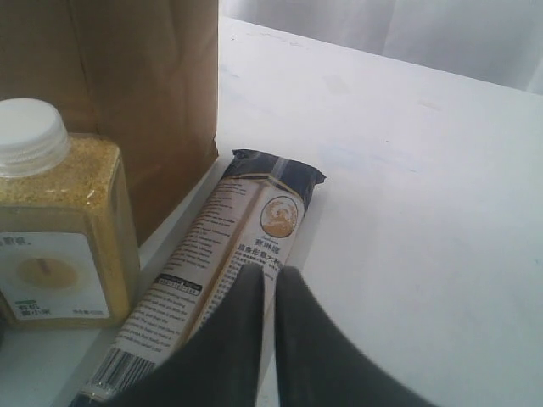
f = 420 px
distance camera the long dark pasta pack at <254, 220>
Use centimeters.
34.8 cm
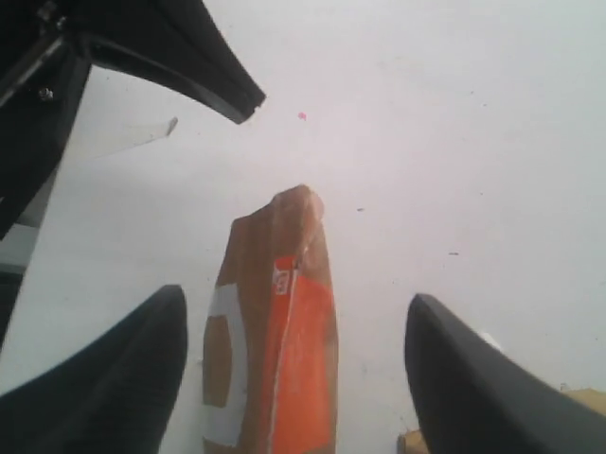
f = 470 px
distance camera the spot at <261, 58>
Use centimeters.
39.6 cm
